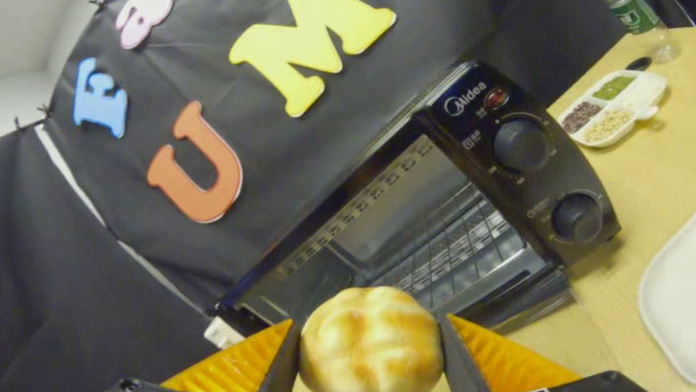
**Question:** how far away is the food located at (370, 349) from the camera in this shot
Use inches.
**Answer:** Around 4.6 inches.

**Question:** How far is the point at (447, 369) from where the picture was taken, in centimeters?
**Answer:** Around 11.3 centimeters.

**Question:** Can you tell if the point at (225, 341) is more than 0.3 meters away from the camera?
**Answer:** Yes.

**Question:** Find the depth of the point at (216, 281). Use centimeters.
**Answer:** Around 93.5 centimeters.

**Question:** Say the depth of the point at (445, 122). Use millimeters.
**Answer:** Around 188 millimeters.

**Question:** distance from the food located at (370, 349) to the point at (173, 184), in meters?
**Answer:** Around 0.924 meters.

